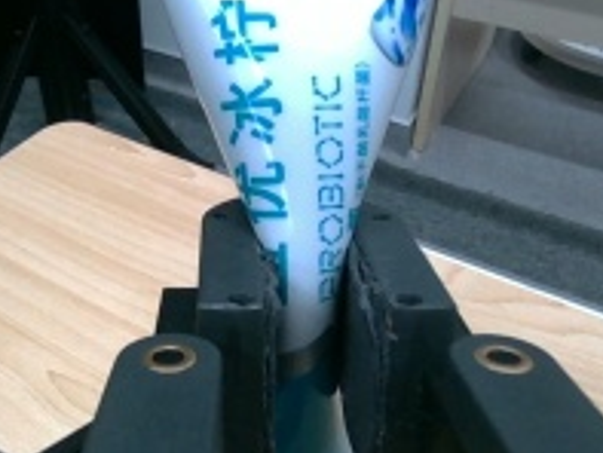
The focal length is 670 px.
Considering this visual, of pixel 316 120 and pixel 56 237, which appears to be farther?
pixel 56 237

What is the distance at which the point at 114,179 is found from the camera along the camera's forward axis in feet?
1.465

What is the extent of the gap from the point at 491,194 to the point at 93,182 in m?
1.086

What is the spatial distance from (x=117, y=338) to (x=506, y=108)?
1.459 meters

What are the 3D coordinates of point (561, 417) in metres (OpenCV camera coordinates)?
(0.024, 0.018, 0.064)

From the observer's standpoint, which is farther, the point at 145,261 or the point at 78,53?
the point at 78,53

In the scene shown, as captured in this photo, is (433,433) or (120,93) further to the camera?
(120,93)

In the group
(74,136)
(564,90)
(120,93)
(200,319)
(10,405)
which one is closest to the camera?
(200,319)

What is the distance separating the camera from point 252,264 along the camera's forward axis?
84 millimetres

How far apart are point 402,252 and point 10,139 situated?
1.596 m

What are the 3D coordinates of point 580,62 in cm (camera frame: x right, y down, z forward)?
(66.6, -39.6, 166.1)

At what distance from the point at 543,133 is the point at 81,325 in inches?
55.74

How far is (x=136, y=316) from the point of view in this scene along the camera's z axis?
0.359 meters

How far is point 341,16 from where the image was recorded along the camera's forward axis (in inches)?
3.10

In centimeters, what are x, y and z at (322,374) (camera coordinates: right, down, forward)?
(0.3, 2.1, 9.5)

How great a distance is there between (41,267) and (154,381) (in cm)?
34.5

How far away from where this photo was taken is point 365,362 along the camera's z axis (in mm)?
83

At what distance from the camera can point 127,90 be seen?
1.316m

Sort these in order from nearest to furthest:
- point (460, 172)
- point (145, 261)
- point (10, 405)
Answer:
point (10, 405) < point (145, 261) < point (460, 172)

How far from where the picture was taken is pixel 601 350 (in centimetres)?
36.1

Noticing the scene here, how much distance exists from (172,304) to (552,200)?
1.406 m

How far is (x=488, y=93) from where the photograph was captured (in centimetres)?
169.4

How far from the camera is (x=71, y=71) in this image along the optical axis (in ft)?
4.442
